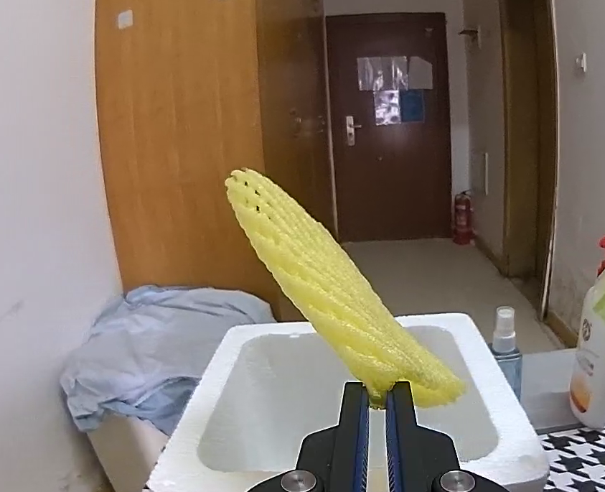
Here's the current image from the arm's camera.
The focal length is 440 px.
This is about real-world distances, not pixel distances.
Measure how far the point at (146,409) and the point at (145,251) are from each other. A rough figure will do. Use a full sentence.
Measured point to point, the point at (146,409) and the point at (145,251) are 0.6 m apart.
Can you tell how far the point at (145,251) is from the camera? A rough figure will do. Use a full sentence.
Measured from the camera, the point at (145,251) is 1.5 m away.
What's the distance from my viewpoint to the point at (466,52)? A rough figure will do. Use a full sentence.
The estimated depth of the point at (466,52) from the camera is 3.4 m.
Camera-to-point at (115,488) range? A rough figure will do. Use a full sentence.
Along the camera's viewing axis, the point at (115,488) is 1.2 m out.
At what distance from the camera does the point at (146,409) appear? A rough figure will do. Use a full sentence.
In camera coordinates, the point at (146,409) has a depth of 1.0 m.
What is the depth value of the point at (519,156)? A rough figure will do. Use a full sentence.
From the lens, the point at (519,156) is about 2.5 m away.
